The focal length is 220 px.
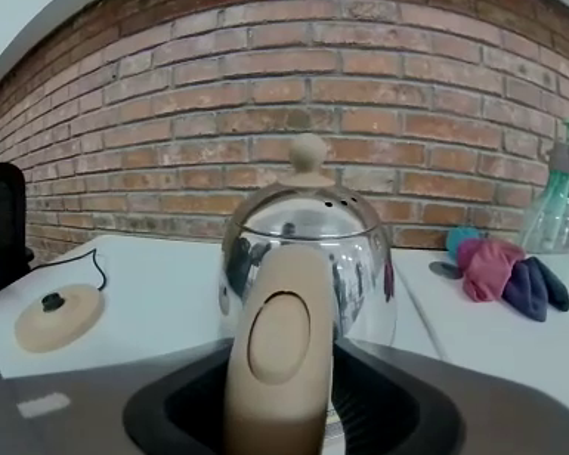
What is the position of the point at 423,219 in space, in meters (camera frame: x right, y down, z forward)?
(0.302, -0.018, 0.437)

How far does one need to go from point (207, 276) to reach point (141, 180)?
339mm

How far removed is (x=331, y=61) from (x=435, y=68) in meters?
0.211

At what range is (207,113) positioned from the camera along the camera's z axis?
17.59 inches

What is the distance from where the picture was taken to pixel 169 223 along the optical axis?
550 millimetres

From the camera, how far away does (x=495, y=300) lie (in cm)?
26.6

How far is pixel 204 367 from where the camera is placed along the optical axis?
7.5 cm

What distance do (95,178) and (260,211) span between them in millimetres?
703

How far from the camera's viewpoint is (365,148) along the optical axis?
416 mm

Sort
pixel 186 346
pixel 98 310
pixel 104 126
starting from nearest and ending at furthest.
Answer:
pixel 186 346, pixel 98 310, pixel 104 126

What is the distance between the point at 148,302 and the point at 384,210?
47.6 centimetres

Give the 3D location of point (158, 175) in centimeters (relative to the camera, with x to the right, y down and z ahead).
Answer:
(-31.2, -12.9, 51.3)

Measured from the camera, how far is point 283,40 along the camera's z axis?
37.3cm

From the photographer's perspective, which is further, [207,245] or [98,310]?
[207,245]

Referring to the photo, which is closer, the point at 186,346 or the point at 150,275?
the point at 186,346

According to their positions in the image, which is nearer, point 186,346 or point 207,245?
point 186,346

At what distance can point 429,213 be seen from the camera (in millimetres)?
430

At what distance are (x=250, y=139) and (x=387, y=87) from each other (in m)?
0.297

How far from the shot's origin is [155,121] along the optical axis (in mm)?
471

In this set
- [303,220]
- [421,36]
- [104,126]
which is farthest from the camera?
[104,126]

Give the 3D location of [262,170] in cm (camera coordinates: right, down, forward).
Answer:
(-4.8, -12.1, 46.7)

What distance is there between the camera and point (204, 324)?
0.936ft

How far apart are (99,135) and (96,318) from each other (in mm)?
517
